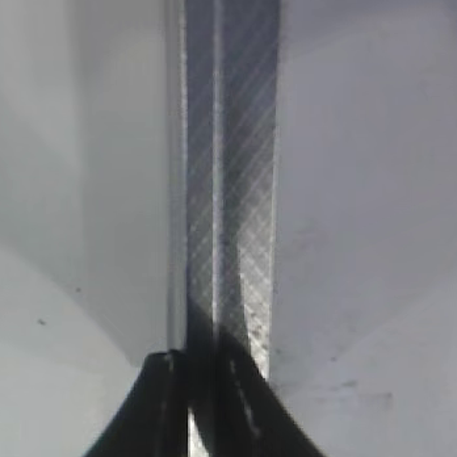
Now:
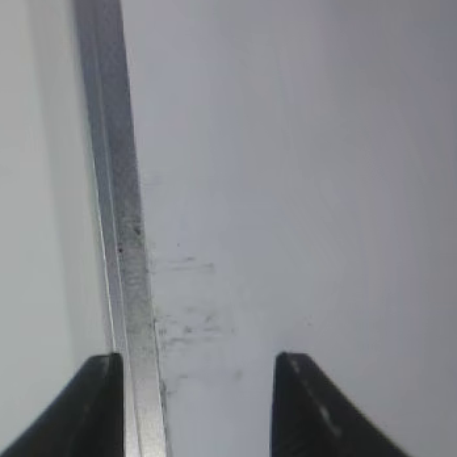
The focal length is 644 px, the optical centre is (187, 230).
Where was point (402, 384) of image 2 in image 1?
out of view
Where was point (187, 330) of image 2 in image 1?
out of view
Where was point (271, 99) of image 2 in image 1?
out of view
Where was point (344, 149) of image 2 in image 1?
out of view
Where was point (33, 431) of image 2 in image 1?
on the gripper
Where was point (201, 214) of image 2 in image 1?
[389, 270]
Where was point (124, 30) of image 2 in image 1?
out of view
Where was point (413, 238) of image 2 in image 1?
out of view
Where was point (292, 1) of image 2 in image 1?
out of view
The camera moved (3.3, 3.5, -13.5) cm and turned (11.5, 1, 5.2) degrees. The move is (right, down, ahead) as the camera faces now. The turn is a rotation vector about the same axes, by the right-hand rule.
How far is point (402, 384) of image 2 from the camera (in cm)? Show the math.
Same point in image 1: out of view, so can't triangulate
Estimated depth ≈ 28.2 cm
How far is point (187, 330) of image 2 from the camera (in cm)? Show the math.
Same point in image 1: out of view, so can't triangulate
Estimated depth ≈ 26.2 cm
